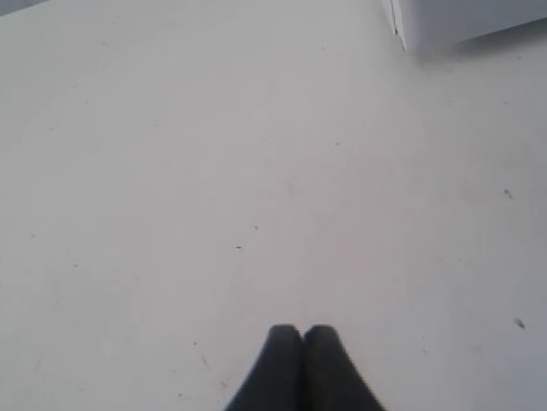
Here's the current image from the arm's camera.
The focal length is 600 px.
Report the point-to-point distance between pixel (311, 246) and pixel (390, 126). Give it in centimetres.
Answer:
11.1
Report the point-to-point distance between pixel (414, 9) and pixel (343, 185). Give it in centimetres.
Answer:
12.8
Report the point-to-point distance between pixel (310, 197) and pixel (507, 312). Give it in centimetres.
Answer:
14.0
What depth would a depth sensor at the camera report for pixel (310, 197)? Give it in centimetres.
Answer:
37.0
Is pixel (414, 9) or pixel (507, 312) the nearer one?
Answer:
pixel (507, 312)
Work out how far pixel (343, 185) is from the camera's viewpoint. Give it in centimetres.
Answer:
36.9
i need the depth for pixel (334, 81)
Give it in centimetres.
Answer:
45.2
